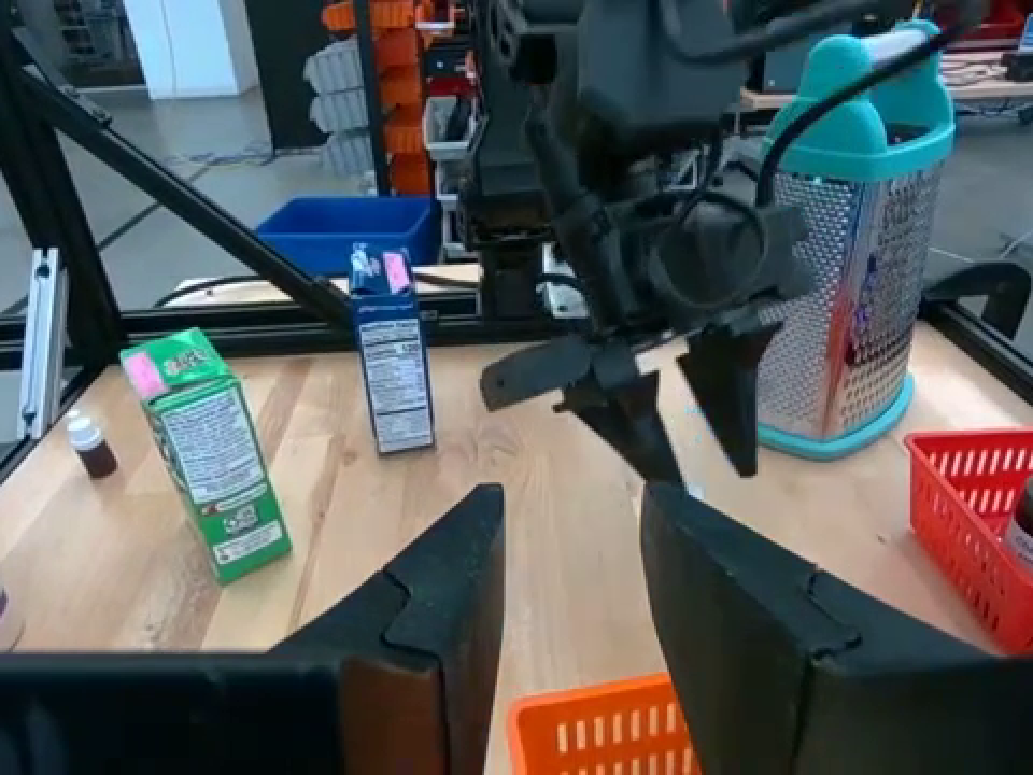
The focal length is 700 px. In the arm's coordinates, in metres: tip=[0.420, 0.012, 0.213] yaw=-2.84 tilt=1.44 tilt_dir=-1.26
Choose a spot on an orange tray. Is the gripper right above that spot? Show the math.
Orange tray: at (597, 722)
Spot straight below the gripper: below the image
Offset right in the image ≈ 0.015 m
Offset up in the image ≈ 0.080 m
Image right, in the arm's axes = (cos(yaw), sin(yaw)) = (cos(-2.84), sin(-2.84)) = (-0.955, -0.297)
Image up, in the arm's axes = (-sin(yaw), cos(yaw)) = (0.297, -0.955)
Move = offset right × image right + offset up × image up = 0.015 × (-0.955, -0.297) + 0.080 × (0.297, -0.955) = (0.009, -0.081) m
Target = tip + move = (0.420, 0.012) + (0.009, -0.081) = (0.429, -0.069) m
Distance to move = √(0.009² + (-0.081)²) = 0.081 m
Lined up (within 0.02 m)? 0.081 ≥ 0.02, so no
